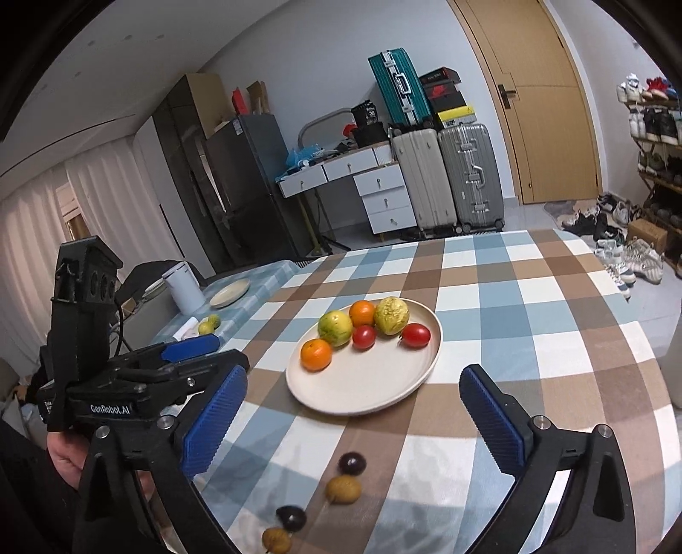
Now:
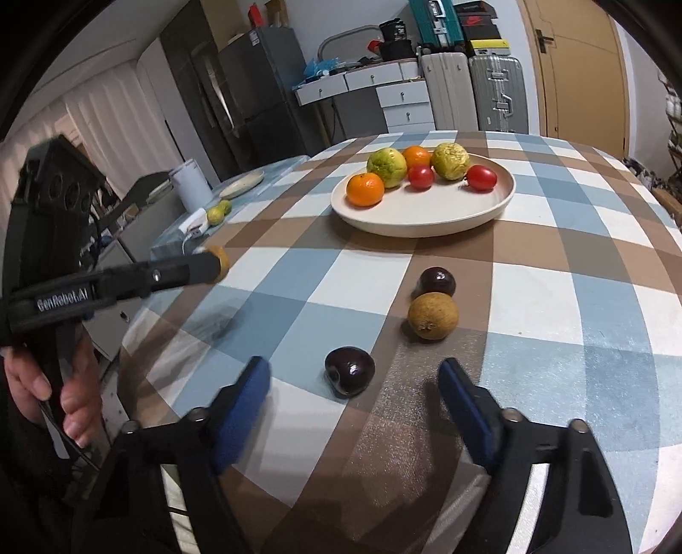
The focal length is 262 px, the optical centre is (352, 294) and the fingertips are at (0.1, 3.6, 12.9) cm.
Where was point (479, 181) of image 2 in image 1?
[414, 340]
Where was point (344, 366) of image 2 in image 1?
[284, 519]
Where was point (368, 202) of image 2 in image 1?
[319, 367]
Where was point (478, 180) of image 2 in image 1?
[413, 339]
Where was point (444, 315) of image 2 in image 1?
[345, 495]
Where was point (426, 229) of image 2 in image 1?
[353, 413]
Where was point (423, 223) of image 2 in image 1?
[347, 412]
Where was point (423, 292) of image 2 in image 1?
[338, 474]
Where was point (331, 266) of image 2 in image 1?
[285, 434]
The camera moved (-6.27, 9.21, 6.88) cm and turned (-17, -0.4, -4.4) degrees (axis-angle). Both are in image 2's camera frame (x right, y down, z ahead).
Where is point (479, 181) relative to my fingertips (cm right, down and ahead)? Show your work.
Same point in image 1: (414, 340)
Lens distortion: too large to triangulate
Depth by eye ≈ 23.8 cm
Right of the camera ≈ 13.6 cm
Down from the camera ≈ -12.1 cm
From the fingertips = (right, down, depth) − fingertips = (13.6, -12.1, 23.8) − (0.1, 3.6, 12.9) = (13.5, -15.7, 10.9) cm
Would closing now pinch that exact spot? no
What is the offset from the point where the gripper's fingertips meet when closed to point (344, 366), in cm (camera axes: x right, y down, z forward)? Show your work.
Same point in image 1: (284, 519)
Lens distortion: too large to triangulate
Depth by eye ≈ 12.9 cm
Right of the camera = (x − centre x) × depth ÷ focal length = (344 − 352) × 12.9 ÷ 262 = -0.4 cm
Down from the camera = (y − centre y) × depth ÷ focal length = (366 − 294) × 12.9 ÷ 262 = 3.5 cm
From the fingertips = (right, down, depth) − fingertips = (-0.4, 3.5, 12.9) − (0.1, 3.6, 12.9) = (-0.5, -0.1, 0.0) cm
Would closing now pinch that exact spot? yes
